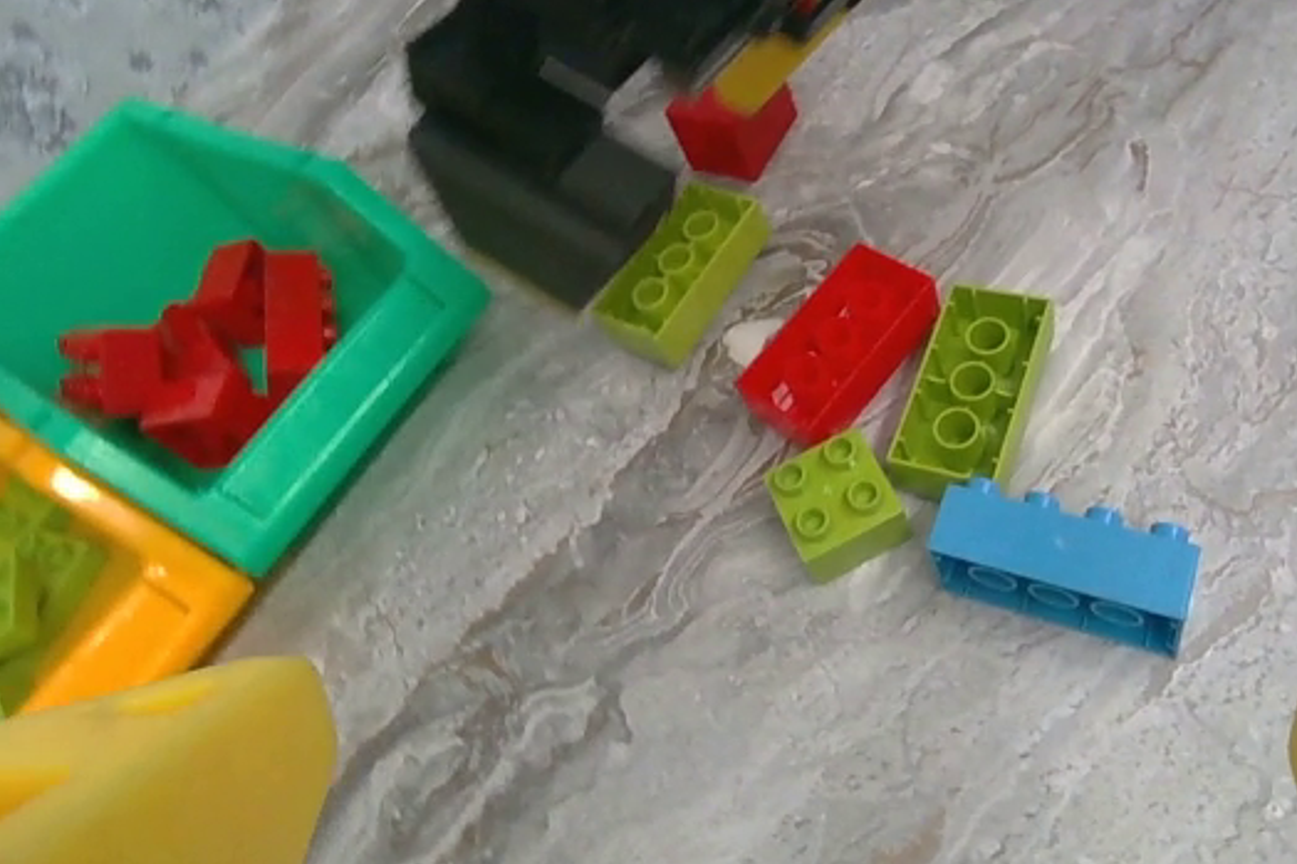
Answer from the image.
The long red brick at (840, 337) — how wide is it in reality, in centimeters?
Roughly 3.7 centimeters.
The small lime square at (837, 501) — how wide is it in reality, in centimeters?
Roughly 3.1 centimeters.
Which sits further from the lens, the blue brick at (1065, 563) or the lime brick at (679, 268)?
The lime brick is the farther one.
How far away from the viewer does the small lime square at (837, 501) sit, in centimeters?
27.6 centimeters.
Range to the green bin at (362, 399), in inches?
12.7 inches from the camera.
